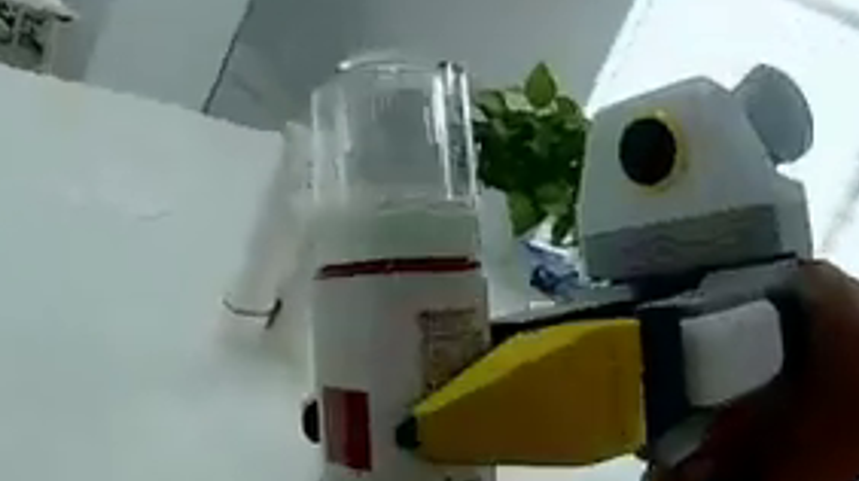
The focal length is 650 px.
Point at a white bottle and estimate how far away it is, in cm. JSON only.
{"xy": [394, 178], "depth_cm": 11.6}
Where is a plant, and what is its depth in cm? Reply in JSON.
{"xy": [528, 132], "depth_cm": 116.0}
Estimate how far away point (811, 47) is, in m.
2.148
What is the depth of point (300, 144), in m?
0.455
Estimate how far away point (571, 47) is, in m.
2.746
